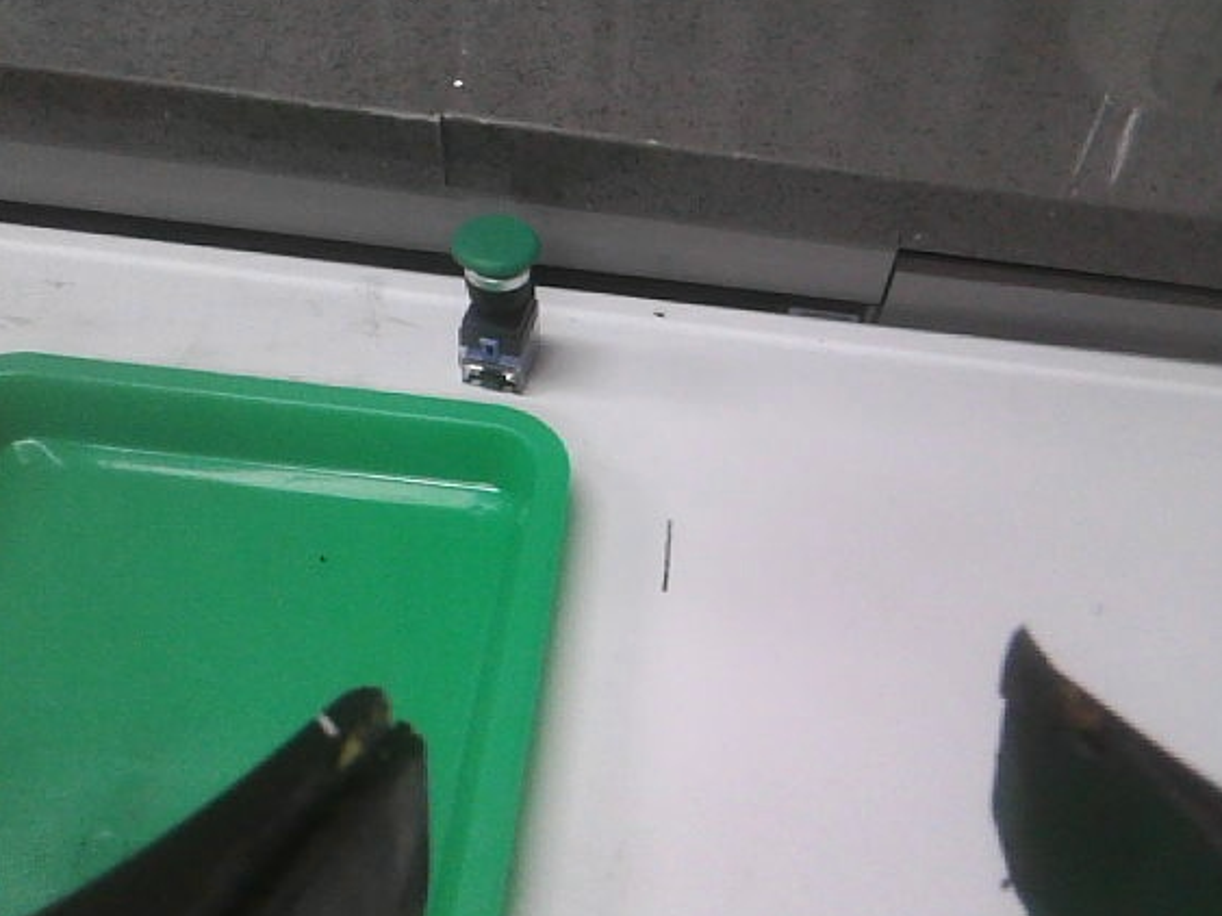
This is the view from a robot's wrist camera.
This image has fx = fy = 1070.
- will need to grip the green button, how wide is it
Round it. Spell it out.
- Four centimetres
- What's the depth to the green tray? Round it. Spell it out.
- Forty-three centimetres
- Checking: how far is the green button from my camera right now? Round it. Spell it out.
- Forty-seven centimetres
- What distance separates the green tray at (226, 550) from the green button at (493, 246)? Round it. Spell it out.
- Seventeen centimetres
